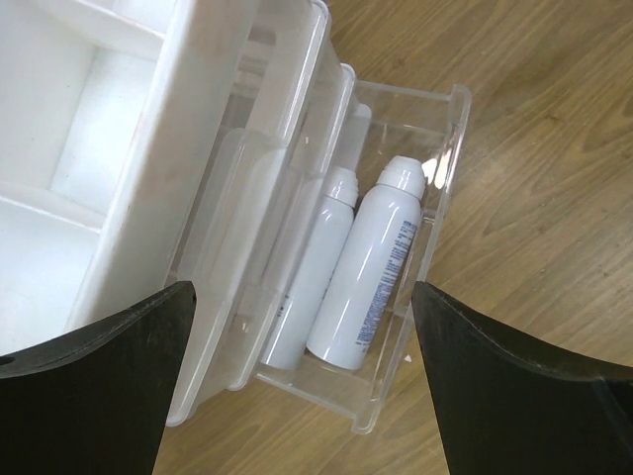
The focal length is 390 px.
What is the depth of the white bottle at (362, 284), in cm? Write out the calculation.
Real size ≈ 15.4 cm
Edges: (331, 363), (412, 158)
Size in the image = √((412 − 331)² + (363 − 158)²) = 220 px
Distance = focal length × real size ÷ size in the image = 390 × 15.4 ÷ 220 = 27.3 cm
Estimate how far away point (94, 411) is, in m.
0.084
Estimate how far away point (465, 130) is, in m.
0.301
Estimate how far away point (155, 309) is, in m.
0.115
